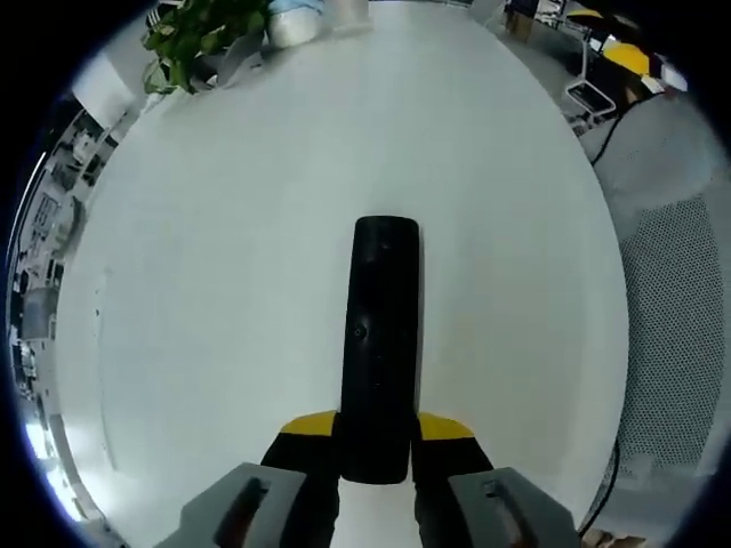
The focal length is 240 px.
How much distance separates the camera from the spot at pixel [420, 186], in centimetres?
15.9cm
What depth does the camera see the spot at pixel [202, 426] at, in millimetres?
127mm
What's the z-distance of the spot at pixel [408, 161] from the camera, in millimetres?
165mm
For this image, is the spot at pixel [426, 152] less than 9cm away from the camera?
no
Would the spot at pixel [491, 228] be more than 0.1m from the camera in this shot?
yes
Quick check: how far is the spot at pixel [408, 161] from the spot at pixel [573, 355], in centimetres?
19.2cm
